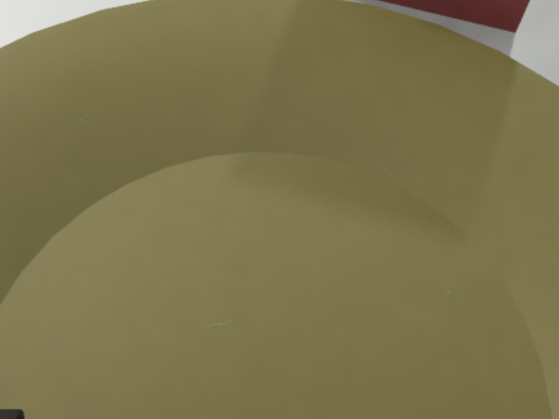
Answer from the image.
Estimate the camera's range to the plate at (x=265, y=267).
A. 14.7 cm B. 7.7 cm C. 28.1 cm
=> A.
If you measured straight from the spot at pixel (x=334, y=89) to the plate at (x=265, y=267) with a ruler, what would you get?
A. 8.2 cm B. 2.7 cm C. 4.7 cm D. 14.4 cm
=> C.
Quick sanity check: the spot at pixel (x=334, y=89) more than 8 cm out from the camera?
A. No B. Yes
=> B.
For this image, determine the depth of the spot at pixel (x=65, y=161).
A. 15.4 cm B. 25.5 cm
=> A.
